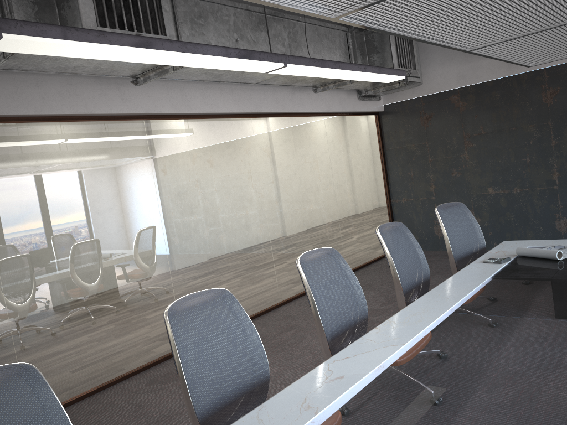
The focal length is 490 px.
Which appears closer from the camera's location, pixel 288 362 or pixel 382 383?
pixel 382 383

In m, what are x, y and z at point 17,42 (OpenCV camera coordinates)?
(-1.24, -0.79, 2.28)

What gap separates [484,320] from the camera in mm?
2566

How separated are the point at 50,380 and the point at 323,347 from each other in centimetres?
256

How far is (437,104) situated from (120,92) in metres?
5.09

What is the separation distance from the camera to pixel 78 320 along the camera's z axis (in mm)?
4269

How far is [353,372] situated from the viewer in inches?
85.7

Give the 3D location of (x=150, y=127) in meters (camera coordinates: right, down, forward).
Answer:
(-1.34, -0.86, 4.95)

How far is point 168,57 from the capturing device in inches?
115

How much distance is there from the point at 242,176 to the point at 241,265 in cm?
107

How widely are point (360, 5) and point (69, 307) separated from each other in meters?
3.49

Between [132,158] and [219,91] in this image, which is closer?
[132,158]

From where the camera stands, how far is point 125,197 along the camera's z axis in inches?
185

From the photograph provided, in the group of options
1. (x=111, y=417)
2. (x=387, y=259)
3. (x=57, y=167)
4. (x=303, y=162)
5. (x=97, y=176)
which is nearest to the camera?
(x=387, y=259)

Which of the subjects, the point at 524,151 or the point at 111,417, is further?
the point at 524,151

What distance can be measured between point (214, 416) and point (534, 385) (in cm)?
130

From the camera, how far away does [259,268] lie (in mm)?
6005

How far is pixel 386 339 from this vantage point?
2.50 metres

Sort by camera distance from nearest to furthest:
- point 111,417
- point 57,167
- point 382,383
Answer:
point 382,383 → point 111,417 → point 57,167

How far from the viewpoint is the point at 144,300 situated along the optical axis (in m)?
4.77

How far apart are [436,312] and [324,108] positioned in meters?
4.72

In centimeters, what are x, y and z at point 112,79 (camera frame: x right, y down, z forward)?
(-158, -122, 452)

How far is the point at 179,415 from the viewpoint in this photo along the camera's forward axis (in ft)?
12.0
